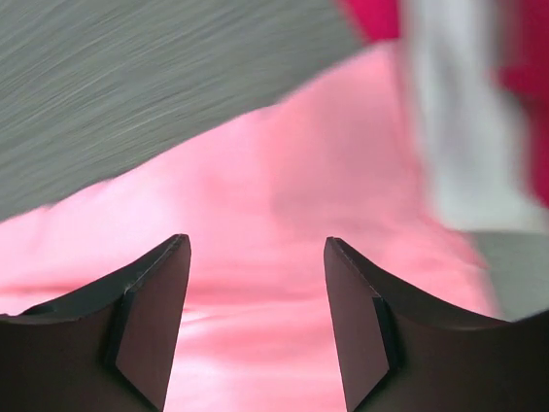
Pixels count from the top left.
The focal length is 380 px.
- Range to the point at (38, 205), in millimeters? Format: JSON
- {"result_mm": 314}
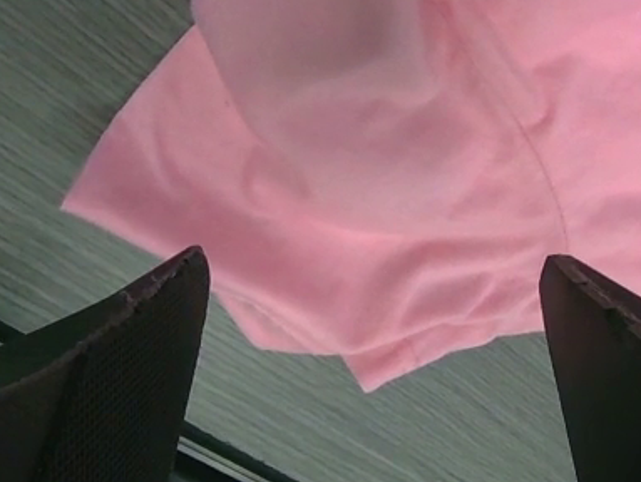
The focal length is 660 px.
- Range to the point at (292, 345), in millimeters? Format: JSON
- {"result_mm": 228}
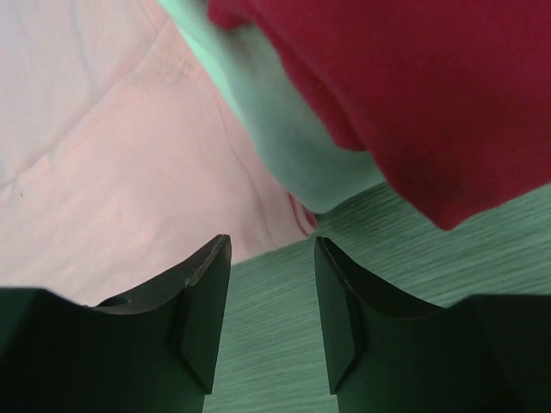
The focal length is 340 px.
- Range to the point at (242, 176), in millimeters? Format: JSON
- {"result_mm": 173}
